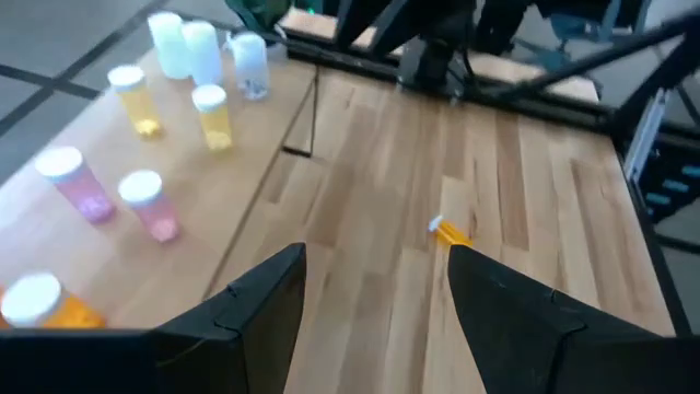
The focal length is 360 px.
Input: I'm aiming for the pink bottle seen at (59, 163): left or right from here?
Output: Left
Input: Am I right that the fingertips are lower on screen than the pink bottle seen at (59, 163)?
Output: Yes
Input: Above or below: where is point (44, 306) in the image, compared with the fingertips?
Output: Below
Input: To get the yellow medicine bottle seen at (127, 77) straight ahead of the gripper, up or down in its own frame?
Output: Up
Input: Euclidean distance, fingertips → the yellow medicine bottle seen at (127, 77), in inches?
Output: 11.8 inches
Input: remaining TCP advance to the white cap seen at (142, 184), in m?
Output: 0.126 meters
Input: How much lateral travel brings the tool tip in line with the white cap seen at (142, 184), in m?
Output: Left: 0.150 meters
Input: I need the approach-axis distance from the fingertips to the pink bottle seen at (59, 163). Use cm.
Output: 13.2 centimeters
